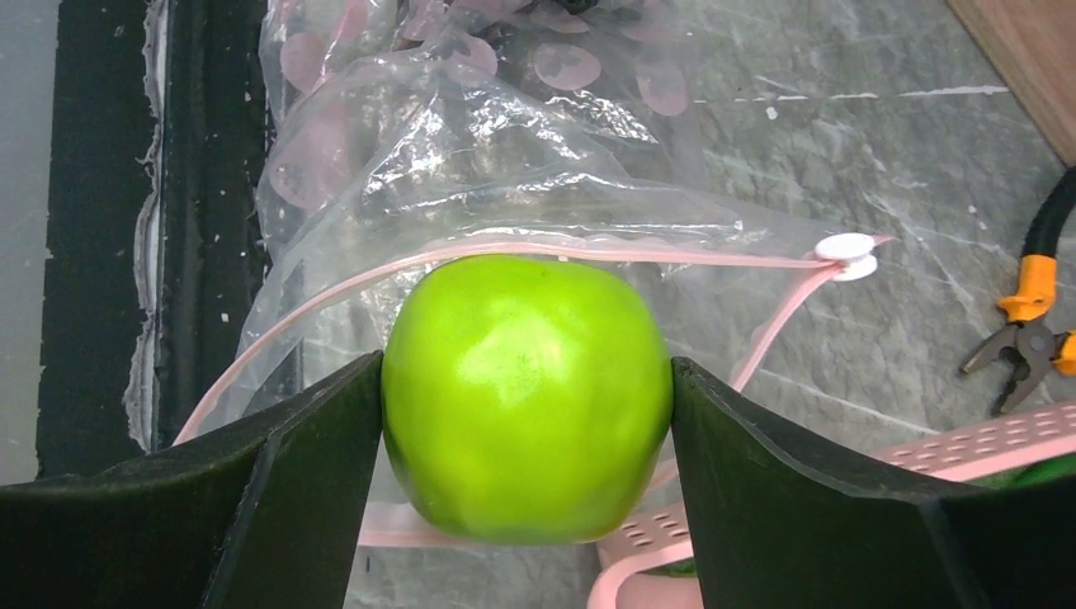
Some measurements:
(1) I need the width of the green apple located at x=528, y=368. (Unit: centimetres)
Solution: 7.0
